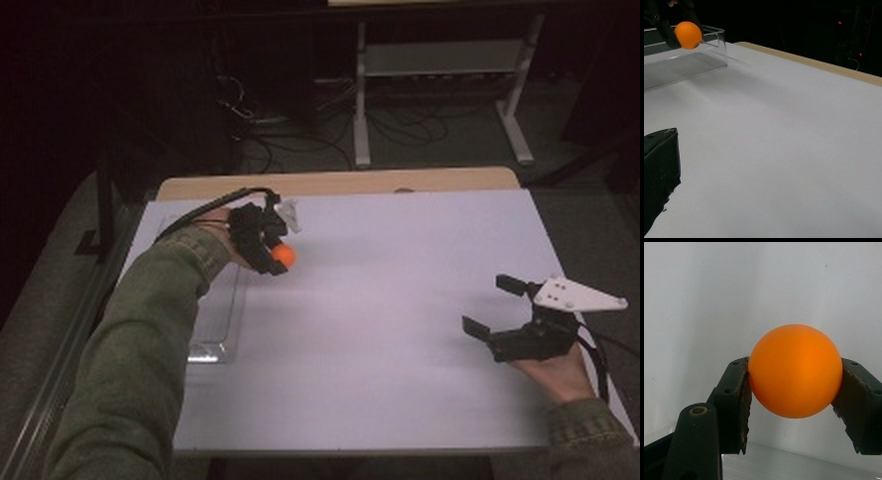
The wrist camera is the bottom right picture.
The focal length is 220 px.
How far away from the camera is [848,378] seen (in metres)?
0.08

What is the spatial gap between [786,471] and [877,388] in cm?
16.0

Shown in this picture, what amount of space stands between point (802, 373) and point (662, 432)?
20.3 cm

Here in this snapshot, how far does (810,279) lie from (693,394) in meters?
0.15

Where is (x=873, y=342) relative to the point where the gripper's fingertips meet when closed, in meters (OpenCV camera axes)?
(0.079, -0.023, 0.065)

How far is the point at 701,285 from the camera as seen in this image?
0.21 m

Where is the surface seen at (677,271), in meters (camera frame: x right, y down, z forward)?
(-0.085, -0.089, 0.218)

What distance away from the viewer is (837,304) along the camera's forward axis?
0.604 feet

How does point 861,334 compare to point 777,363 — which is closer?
point 777,363

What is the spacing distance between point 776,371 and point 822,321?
12.9 centimetres

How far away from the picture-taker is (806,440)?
19.1 cm

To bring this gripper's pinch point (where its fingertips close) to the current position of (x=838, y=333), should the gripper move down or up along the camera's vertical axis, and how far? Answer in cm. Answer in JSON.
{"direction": "up", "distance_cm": 3.1}

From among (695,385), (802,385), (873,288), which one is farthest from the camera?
(695,385)

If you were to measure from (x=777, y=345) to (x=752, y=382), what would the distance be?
0.02m

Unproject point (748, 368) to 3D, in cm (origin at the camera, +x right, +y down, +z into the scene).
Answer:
(-0.6, 0.3, 8.6)

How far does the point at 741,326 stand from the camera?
20.4cm

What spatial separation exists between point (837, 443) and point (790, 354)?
145mm

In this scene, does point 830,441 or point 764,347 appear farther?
point 830,441

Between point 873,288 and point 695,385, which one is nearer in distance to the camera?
point 873,288

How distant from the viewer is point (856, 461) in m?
0.18

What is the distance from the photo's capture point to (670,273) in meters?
0.22

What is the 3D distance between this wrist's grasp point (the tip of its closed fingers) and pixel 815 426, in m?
0.10

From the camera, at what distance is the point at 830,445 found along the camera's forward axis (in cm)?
18.7

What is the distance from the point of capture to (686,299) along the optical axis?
8.51 inches

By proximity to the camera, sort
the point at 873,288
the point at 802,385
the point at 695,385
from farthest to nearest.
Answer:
1. the point at 695,385
2. the point at 873,288
3. the point at 802,385

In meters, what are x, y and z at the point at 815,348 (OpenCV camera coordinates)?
(0.019, -0.004, 0.077)

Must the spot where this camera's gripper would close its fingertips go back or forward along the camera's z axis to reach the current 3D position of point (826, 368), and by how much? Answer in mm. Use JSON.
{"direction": "back", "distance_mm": 38}
